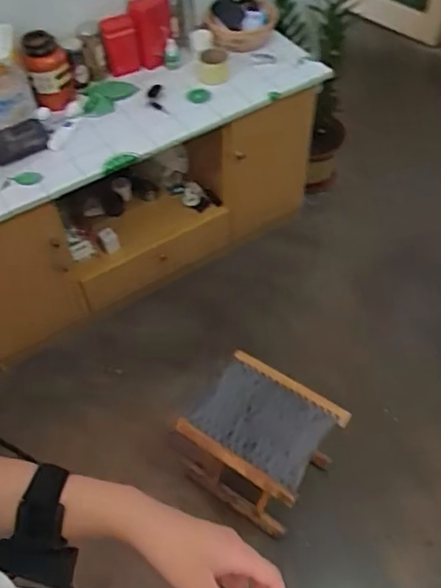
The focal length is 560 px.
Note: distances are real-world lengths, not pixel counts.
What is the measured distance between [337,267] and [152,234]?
64.9 cm

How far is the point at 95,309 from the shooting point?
1.640 m

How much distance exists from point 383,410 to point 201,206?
0.795m

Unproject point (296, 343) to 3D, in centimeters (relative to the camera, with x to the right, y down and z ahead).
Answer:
(23.6, 15.6, 176.1)

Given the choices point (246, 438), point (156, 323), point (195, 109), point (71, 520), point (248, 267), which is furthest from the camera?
point (248, 267)

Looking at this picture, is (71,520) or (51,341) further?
(51,341)

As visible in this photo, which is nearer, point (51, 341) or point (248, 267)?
point (51, 341)

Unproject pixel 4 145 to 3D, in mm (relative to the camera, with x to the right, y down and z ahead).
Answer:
(-518, -353, 1353)

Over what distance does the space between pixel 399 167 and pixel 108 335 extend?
111.3 cm

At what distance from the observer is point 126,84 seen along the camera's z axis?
1.531 meters

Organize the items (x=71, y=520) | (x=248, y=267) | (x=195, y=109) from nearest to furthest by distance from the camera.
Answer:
(x=71, y=520)
(x=195, y=109)
(x=248, y=267)

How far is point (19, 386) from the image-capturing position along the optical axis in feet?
5.478

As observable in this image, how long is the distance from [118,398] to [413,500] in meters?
0.834

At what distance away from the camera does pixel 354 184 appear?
199.0 cm

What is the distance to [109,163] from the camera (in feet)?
4.460

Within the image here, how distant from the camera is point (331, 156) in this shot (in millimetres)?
1969

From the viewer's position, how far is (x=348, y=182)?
1988mm

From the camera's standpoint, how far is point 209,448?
1200mm

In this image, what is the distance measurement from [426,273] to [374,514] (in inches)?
32.50

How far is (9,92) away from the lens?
1.335 meters

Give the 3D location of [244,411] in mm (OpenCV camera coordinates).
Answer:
(53, 267, 1267)

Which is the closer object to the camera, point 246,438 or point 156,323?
point 246,438

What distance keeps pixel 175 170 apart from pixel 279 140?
36.3cm
